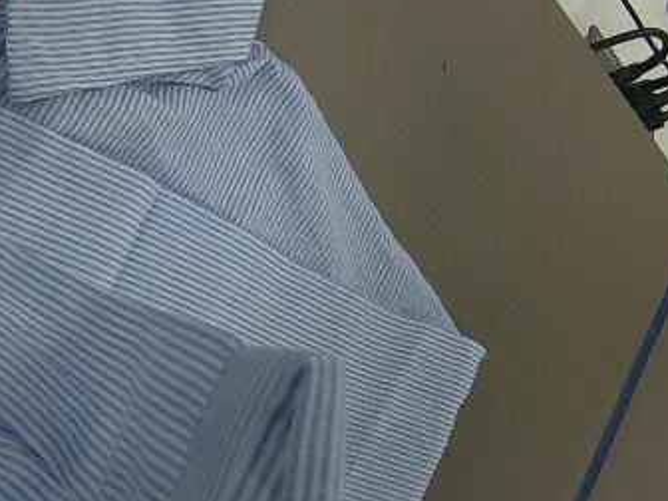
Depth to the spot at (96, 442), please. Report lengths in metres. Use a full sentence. The spot at (96, 442) has a depth from the camera of 0.272 metres.
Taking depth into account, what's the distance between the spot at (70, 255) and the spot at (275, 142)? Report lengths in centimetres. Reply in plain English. Straight-line distance, the spot at (70, 255) to the spot at (275, 142): 9.8 centimetres.
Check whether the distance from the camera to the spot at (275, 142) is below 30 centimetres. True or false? false
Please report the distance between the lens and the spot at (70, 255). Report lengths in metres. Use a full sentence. In camera coordinates, the spot at (70, 255) has a depth of 0.300 metres.
